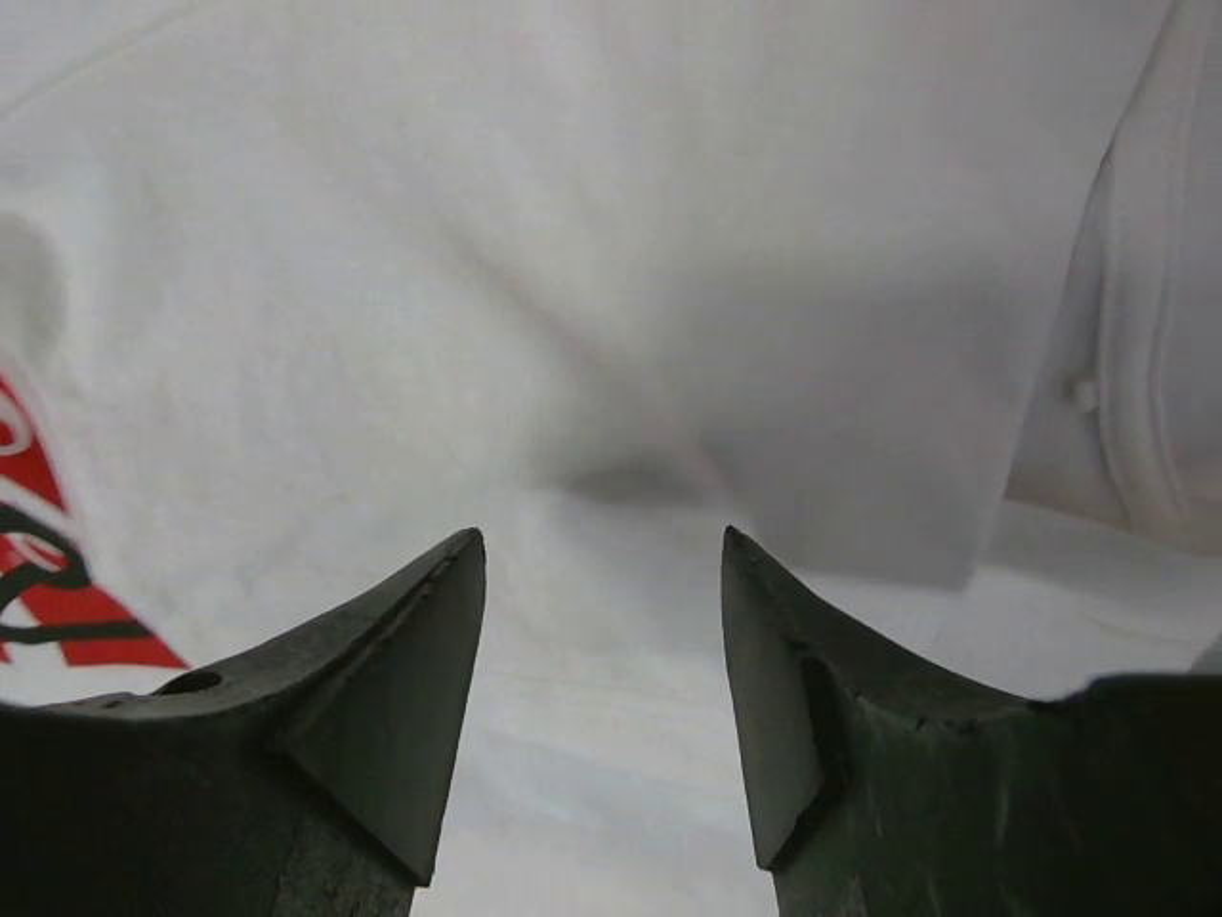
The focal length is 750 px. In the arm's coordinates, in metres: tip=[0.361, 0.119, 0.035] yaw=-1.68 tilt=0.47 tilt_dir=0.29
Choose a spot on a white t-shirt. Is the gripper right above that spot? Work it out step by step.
White t-shirt: pixel (596, 281)
Going straight down, the gripper lands at: (626, 487)
Error right in the image ≈ -0.006 m
Error up in the image ≈ 0.048 m
Image right, in the arm's axes = (cos(yaw), sin(yaw)) = (cos(-1.68), sin(-1.68)) = (-0.109, -0.994)
Image up, in the arm's axes = (-sin(yaw), cos(yaw)) = (0.994, -0.109)
Move = error right × image right + error up × image up = -0.006 × (-0.109, -0.994) + 0.048 × (0.994, -0.109) = (0.048, 0.001) m
New position = tip + move = (0.361, 0.119) + (0.048, 0.001) = (0.409, 0.120) m
Distance to move = √(0.048² + 0.001²) = 0.048 m
Lined up (within 0.02 m)? 0.048 ≥ 0.02, so no
